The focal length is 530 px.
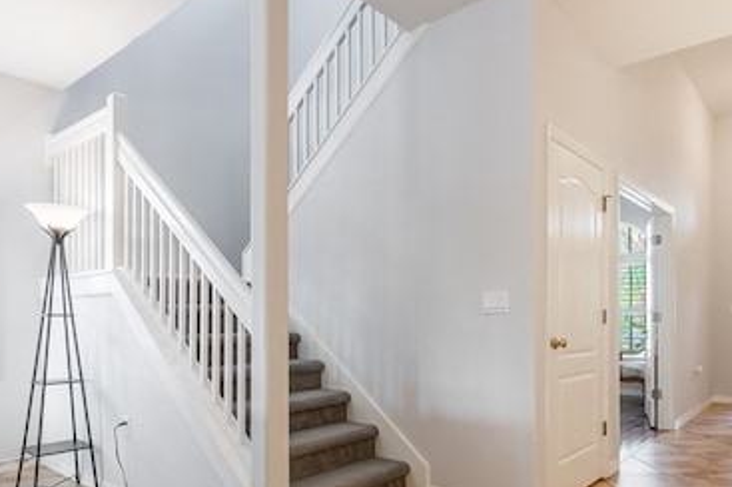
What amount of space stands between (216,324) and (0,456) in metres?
2.37

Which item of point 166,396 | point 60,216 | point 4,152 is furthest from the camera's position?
point 4,152

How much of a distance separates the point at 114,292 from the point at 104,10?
1.59m

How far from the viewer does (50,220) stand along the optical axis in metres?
3.35

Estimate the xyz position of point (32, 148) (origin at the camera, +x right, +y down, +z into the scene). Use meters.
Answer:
(-2.40, -0.65, 4.22)

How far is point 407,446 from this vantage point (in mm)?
3025

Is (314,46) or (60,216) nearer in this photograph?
(60,216)

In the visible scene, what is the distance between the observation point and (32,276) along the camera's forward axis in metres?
4.09

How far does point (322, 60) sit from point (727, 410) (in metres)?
5.46

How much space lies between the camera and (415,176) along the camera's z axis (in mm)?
3198

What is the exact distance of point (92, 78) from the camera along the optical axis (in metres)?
4.58

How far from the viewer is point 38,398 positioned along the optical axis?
12.7 feet

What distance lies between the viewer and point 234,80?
5338 mm

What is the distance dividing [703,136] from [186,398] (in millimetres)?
6141

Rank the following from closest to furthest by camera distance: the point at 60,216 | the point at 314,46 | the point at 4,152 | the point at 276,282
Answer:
1. the point at 276,282
2. the point at 60,216
3. the point at 4,152
4. the point at 314,46

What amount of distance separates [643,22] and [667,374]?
9.92ft

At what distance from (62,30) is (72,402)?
2.24m

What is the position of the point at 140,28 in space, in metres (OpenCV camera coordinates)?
(-1.33, -1.25, 3.51)

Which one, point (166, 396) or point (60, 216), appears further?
point (60, 216)

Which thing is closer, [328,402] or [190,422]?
[190,422]

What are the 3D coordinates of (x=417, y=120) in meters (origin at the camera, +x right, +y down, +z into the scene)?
(0.33, -0.71, 3.24)

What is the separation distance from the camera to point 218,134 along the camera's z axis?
17.2 ft

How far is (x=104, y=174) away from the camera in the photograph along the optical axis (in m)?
3.61
